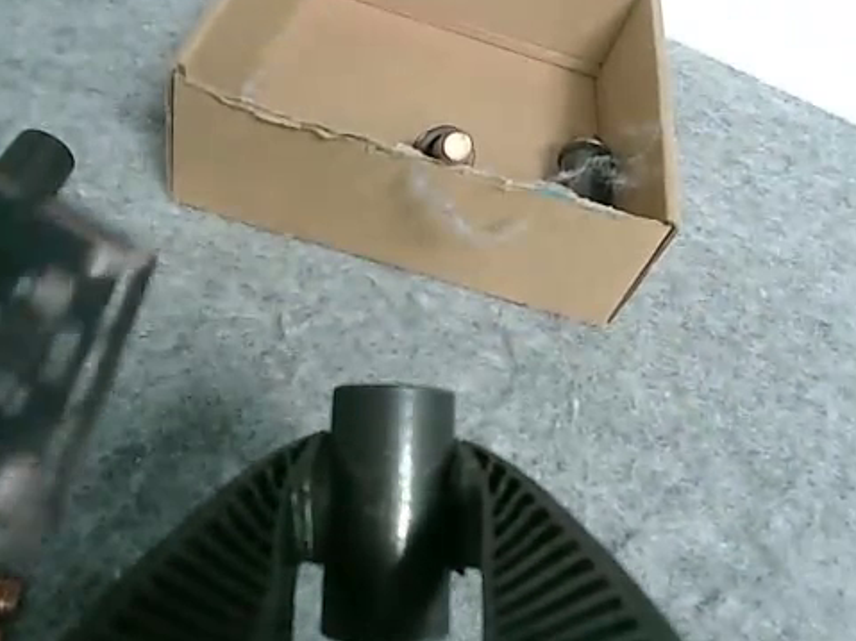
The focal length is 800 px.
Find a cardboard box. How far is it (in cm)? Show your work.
Position in the image: (415, 225)
Edges: (198, 22), (674, 169)
Size in the image = sqrt((674 - 198)^2 + (169 - 22)^2) = 498 px
Real size ≈ 14.9 cm
Distance from the camera = focal length * real size / size in the image = 800 * 14.9 / 498 = 23.9 cm
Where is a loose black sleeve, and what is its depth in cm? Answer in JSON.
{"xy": [33, 156], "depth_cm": 23.4}
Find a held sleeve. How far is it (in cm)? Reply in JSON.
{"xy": [392, 438], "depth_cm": 12.1}
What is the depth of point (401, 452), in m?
0.120
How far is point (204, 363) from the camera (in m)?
0.221
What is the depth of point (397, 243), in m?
0.253
